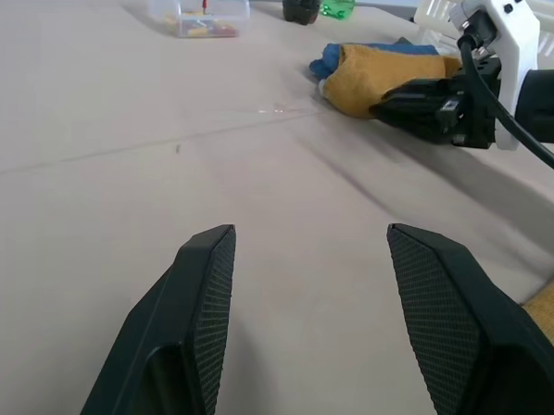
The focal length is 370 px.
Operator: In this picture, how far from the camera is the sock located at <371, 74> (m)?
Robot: About 0.330 meters from the camera.
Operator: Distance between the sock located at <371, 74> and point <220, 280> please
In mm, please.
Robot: Roughly 302 millimeters.
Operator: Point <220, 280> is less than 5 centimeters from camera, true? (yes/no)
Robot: No
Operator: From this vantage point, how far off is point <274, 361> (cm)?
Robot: I'd say 13.2 centimeters.
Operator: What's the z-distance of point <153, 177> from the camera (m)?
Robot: I'd say 0.207 meters.
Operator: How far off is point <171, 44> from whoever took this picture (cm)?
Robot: About 39.3 centimeters.
